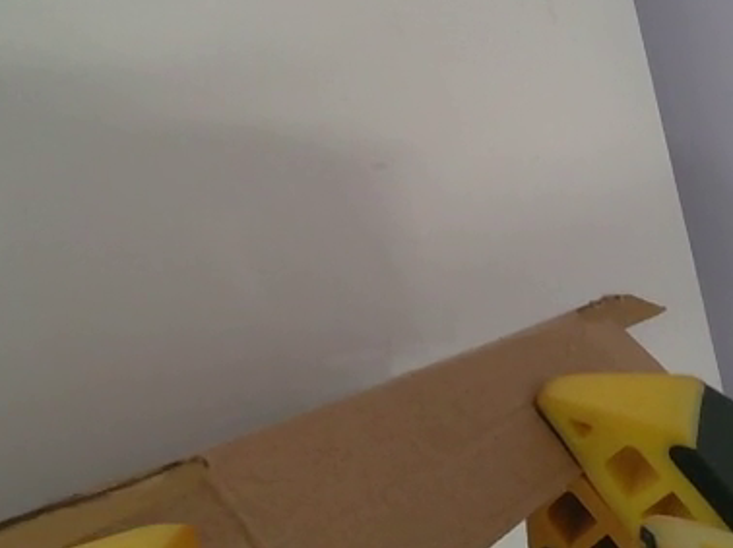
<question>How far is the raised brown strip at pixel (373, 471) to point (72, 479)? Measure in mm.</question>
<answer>Roughly 124mm</answer>
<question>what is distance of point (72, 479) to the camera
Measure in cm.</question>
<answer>Roughly 23.0cm</answer>
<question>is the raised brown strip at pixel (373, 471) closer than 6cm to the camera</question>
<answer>No</answer>
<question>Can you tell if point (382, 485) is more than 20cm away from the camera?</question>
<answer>No</answer>
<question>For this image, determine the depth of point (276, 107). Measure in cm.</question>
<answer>Roughly 30.8cm</answer>
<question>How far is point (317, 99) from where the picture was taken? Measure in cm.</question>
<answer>Roughly 32.5cm</answer>
